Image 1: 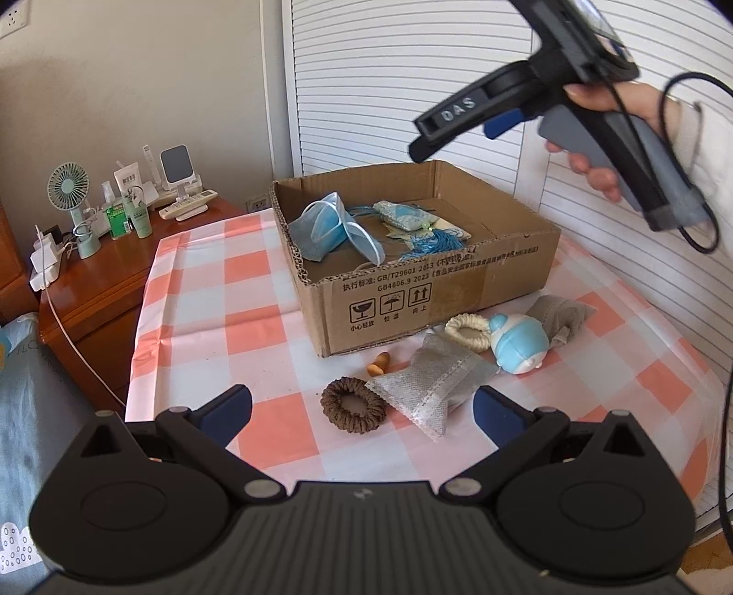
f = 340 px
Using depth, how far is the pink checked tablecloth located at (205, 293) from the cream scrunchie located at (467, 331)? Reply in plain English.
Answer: roughly 268 mm
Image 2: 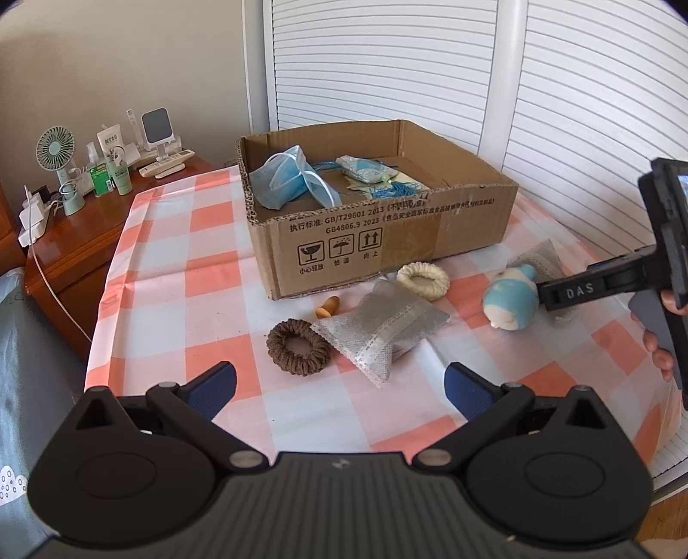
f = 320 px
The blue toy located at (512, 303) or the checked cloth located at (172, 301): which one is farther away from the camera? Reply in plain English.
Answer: That would be the checked cloth.
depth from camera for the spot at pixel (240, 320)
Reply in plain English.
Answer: About 247 mm.
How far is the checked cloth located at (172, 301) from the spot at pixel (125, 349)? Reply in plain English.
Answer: The distance is about 62 mm.
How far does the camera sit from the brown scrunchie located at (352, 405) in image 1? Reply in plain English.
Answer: The depth is 234 mm.
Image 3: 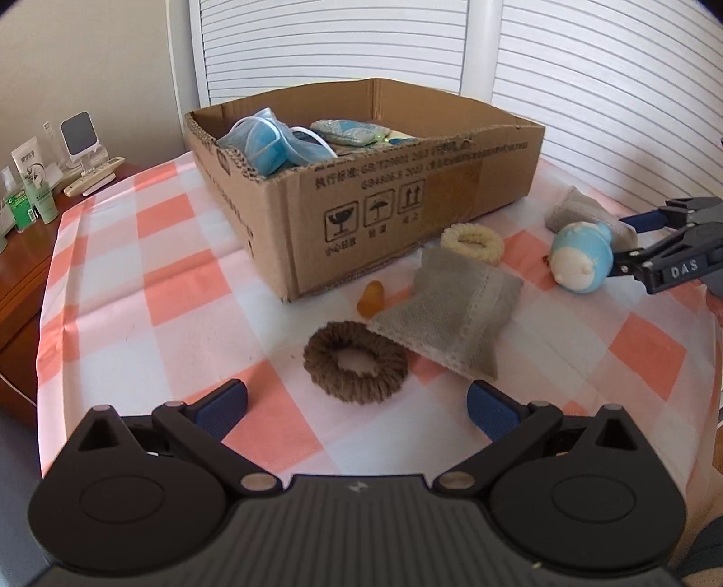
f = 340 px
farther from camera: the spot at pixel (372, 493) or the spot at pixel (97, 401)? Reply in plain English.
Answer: The spot at pixel (97, 401), it's more distant.
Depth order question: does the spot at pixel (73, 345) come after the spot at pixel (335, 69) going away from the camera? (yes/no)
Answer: no
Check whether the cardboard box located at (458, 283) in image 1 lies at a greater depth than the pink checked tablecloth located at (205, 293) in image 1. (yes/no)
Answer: no
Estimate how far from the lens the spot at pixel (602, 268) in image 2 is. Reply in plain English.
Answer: Looks like 166 mm.
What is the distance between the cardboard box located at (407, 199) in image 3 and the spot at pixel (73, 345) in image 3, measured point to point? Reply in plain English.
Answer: They're about 224 mm apart.
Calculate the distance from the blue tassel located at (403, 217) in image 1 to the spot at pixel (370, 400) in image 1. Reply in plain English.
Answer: I'd say 231 mm.
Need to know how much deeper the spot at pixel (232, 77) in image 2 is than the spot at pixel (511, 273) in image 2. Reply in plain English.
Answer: Estimated 574 mm.
